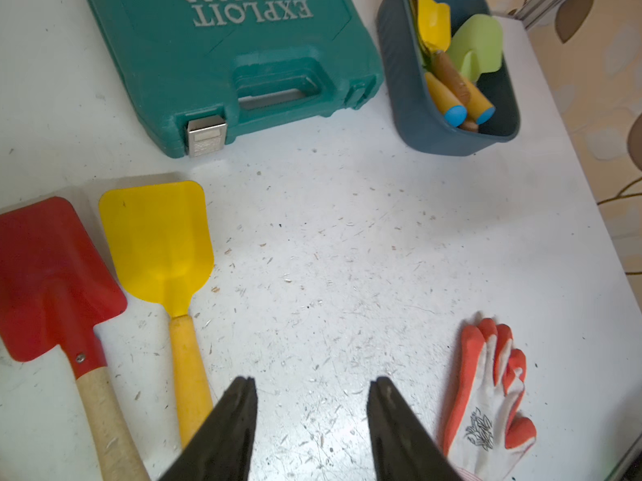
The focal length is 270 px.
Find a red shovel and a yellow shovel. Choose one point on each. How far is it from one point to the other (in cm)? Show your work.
Red shovel: pixel (42, 280), depth ≈ 18.9 cm
Yellow shovel: pixel (155, 224), depth ≈ 21.8 cm
Gap across the image ≈ 7.4 cm
Depth gap = 21.8 - 18.9 = 2.9 cm
Total distance = sqrt(gap across the image^2 + depth gap^2) = sqrt(7.4^2 + 2.9^2) = 7.9 cm
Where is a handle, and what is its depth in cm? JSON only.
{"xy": [120, 461], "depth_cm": 16.4}
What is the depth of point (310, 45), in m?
0.261
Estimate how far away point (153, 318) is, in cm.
21.6
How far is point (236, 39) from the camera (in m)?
0.233
